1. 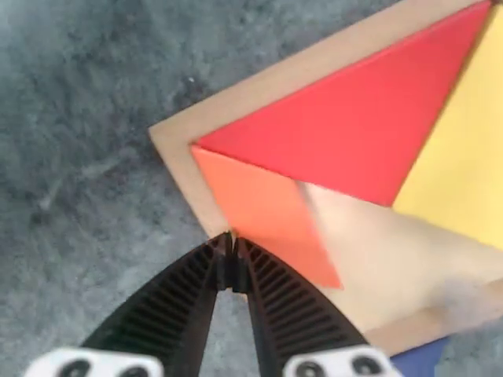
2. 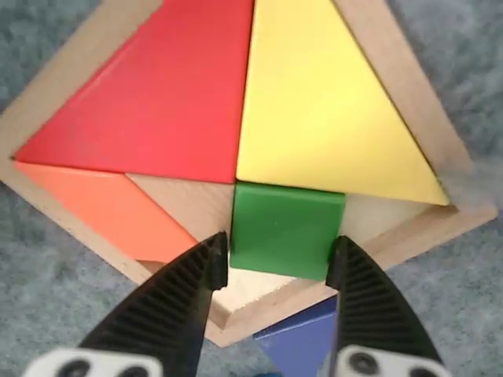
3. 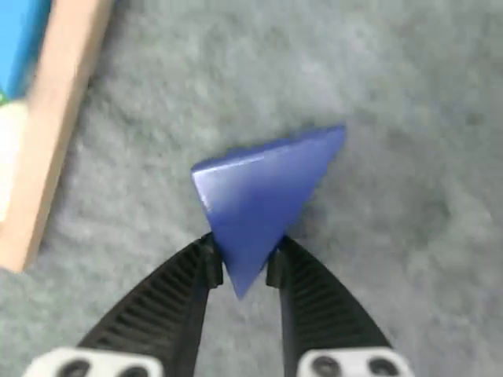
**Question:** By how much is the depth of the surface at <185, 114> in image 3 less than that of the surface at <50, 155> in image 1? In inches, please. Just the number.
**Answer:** 0.8

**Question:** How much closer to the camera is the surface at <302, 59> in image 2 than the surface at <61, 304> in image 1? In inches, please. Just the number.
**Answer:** 2.0

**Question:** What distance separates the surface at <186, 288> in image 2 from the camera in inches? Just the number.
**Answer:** 3.8

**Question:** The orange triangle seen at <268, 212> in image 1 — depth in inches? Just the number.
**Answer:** 5.0

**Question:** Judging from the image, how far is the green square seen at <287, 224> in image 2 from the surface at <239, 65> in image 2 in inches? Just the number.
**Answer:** 2.1

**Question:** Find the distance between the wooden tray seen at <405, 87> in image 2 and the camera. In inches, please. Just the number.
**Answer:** 3.9

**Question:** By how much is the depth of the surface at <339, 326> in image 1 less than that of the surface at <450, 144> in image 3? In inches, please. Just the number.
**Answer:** 0.9

